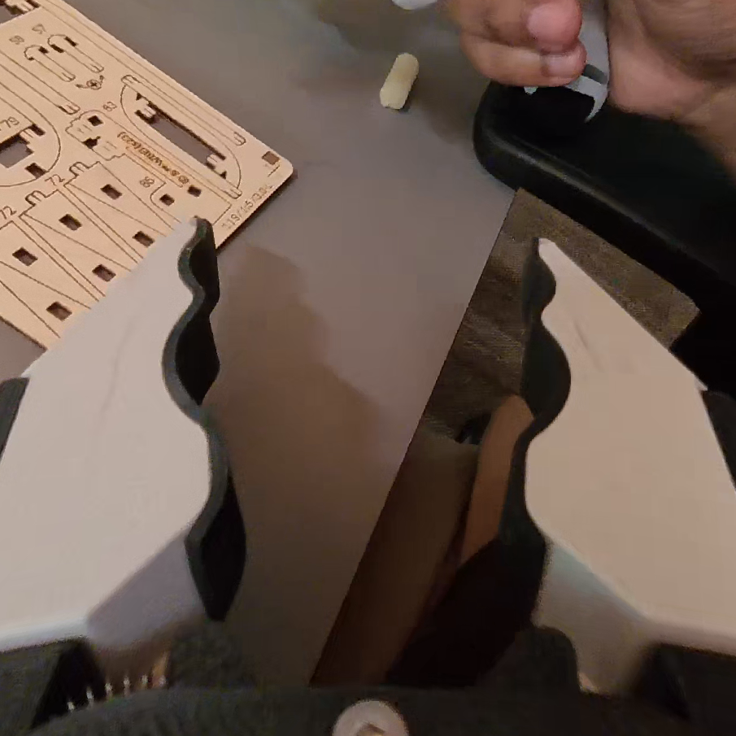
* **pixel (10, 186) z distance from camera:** 158 millimetres
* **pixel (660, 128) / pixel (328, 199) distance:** 151 millimetres
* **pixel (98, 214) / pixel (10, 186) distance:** 21 millimetres
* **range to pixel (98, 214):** 164 millimetres
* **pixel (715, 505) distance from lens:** 75 millimetres
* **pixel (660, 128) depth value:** 256 millimetres
